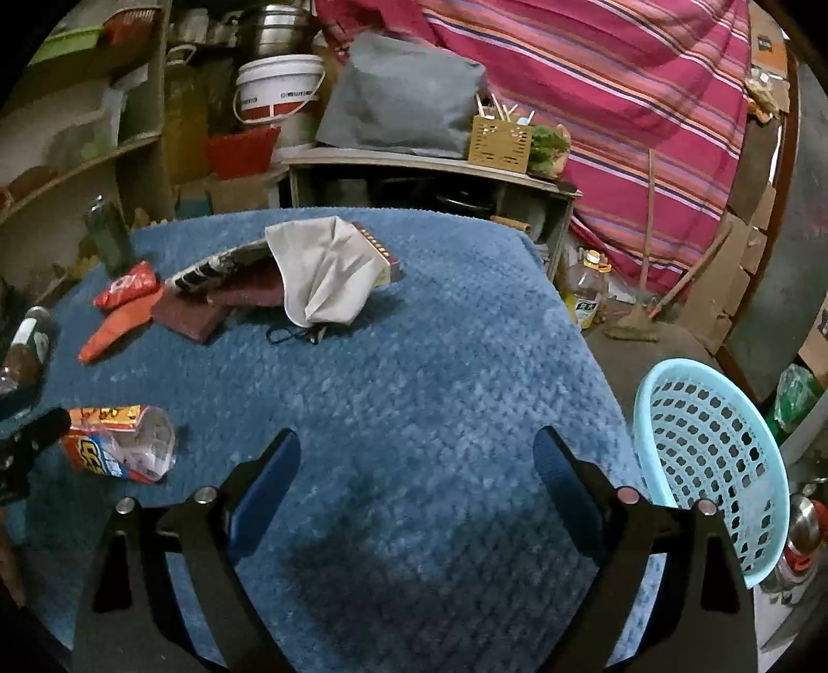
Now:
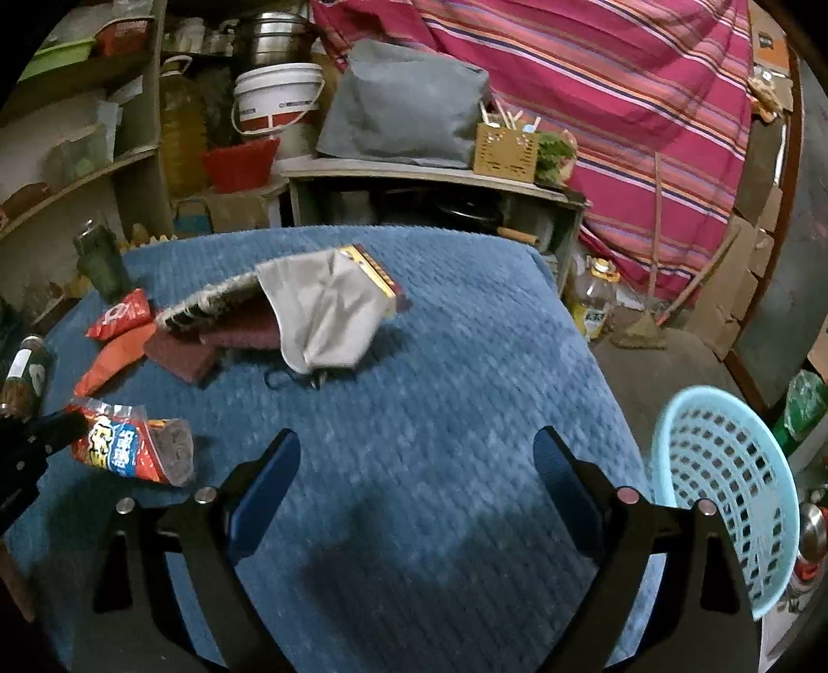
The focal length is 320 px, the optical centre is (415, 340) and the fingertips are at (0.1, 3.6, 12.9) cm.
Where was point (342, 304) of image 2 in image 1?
[341, 264]
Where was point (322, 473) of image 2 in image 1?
[318, 416]
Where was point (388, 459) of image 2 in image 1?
[381, 403]
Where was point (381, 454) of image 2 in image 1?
[374, 399]
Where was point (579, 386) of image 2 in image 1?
[561, 348]
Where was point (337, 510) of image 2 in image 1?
[332, 448]
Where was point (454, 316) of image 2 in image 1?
[444, 285]
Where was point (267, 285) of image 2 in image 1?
[275, 245]
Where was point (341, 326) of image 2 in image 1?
[340, 285]
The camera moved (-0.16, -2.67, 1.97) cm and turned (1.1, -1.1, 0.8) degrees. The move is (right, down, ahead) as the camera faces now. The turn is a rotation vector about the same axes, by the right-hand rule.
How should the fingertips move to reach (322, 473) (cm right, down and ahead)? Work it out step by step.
Same point in image 1: (318, 416)
Lens distortion: too large to triangulate
Depth by eye ≈ 16.9 cm
Right of the camera ≈ -5.4 cm
Down from the camera ≈ 7.8 cm
Offset = (right, down, depth) - fingertips = (-5.4, 7.8, 16.9) - (0.1, 3.6, 12.9) = (-5.5, 4.2, 4.0) cm
Is that point where the fingertips would close? no
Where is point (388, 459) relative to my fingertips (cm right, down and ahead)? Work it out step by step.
Same point in image 1: (381, 403)
Lens distortion: too large to triangulate
Depth by eye ≈ 18.1 cm
Right of the camera ≈ -1.6 cm
Down from the camera ≈ 7.1 cm
Offset = (right, down, depth) - fingertips = (-1.6, 7.1, 18.1) - (0.1, 3.6, 12.9) = (-1.7, 3.5, 5.2) cm
Is that point where the fingertips would close? no
